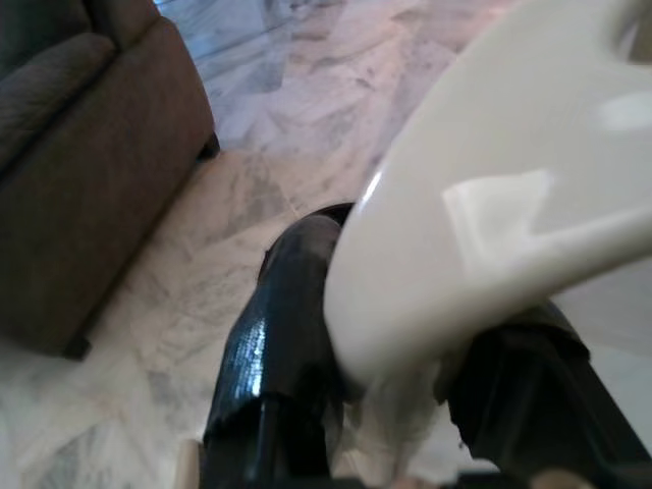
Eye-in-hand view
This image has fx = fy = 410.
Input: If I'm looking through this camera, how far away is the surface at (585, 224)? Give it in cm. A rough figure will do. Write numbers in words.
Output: six centimetres
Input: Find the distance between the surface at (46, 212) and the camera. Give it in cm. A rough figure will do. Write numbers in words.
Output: eighty-seven centimetres
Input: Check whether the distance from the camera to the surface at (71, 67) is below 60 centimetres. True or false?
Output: false
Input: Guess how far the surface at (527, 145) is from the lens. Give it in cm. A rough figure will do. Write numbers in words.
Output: six centimetres
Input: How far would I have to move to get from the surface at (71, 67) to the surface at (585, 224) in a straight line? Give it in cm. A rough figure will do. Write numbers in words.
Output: one hundred nine centimetres
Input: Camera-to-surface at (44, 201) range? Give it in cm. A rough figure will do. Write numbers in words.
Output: eighty-seven centimetres
